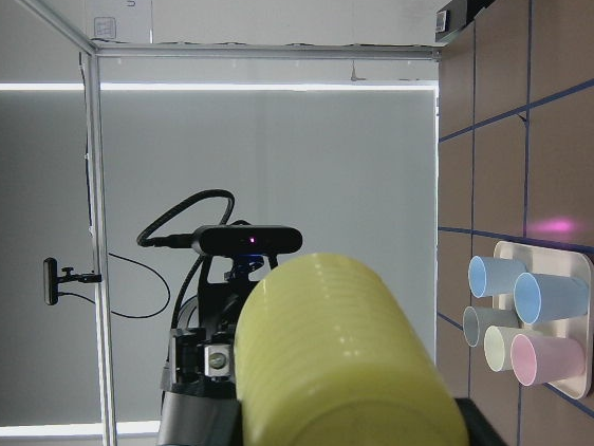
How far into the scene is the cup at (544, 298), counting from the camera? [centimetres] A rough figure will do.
Depth: 69 cm.
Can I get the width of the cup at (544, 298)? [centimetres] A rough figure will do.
About 6 cm.
